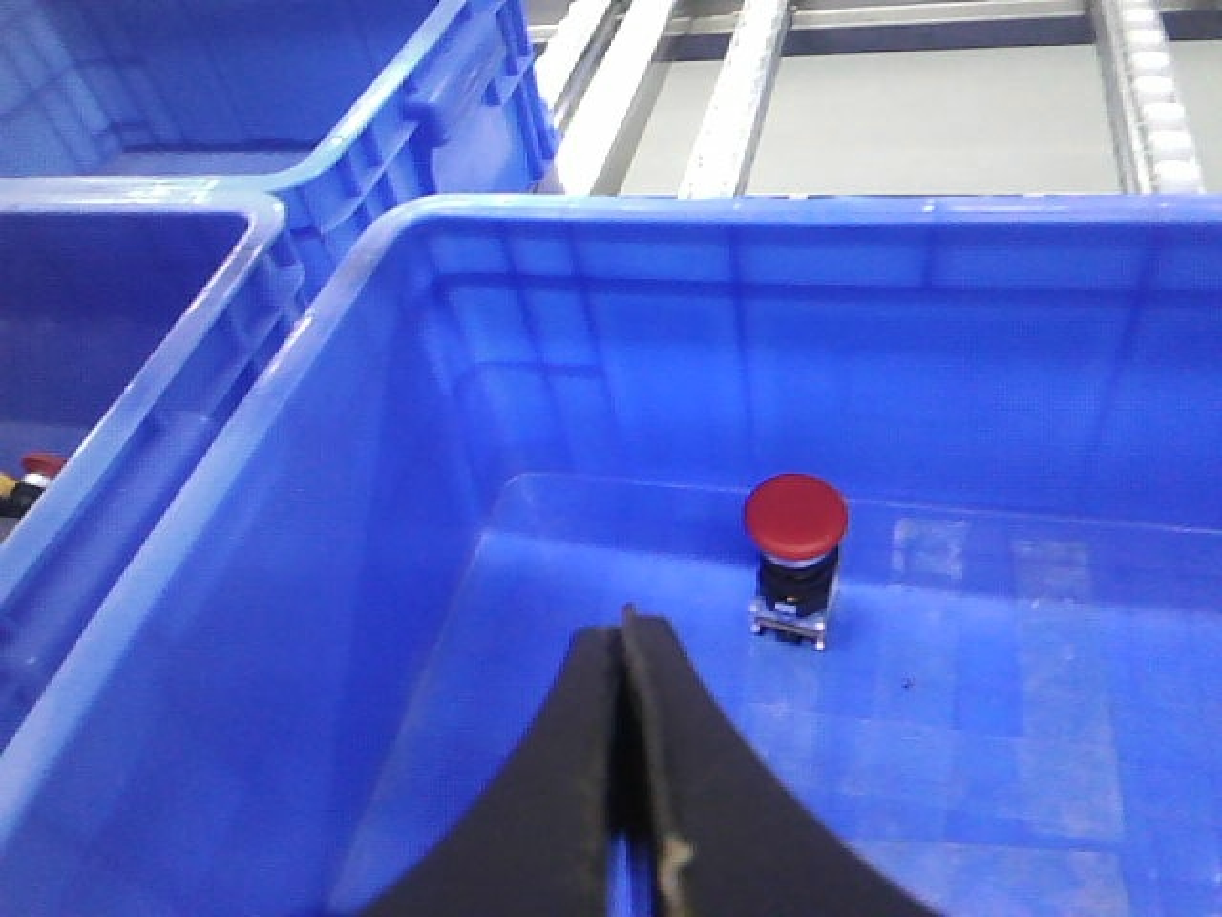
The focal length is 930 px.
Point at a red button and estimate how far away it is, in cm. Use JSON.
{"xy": [795, 514], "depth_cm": 34.8}
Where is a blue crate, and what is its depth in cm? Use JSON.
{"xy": [506, 438], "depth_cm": 45.5}
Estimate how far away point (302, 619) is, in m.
0.319
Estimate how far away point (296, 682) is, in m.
0.318
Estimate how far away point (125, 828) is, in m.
0.246
